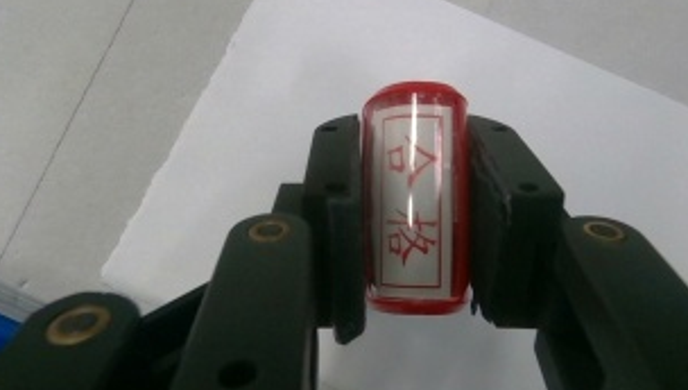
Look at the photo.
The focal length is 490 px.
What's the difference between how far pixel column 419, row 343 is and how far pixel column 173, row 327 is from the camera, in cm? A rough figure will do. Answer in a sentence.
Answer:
Pixel column 419, row 343 sits 5 centimeters further back.
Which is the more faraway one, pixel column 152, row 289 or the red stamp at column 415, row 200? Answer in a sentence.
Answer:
Pixel column 152, row 289, it's more distant.
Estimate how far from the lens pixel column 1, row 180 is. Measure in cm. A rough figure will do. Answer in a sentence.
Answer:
That's 14 centimeters.
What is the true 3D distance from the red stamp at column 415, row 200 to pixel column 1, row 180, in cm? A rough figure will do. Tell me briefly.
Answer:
About 11 centimeters apart.
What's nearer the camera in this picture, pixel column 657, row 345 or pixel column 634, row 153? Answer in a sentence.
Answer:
Pixel column 657, row 345 is in front.
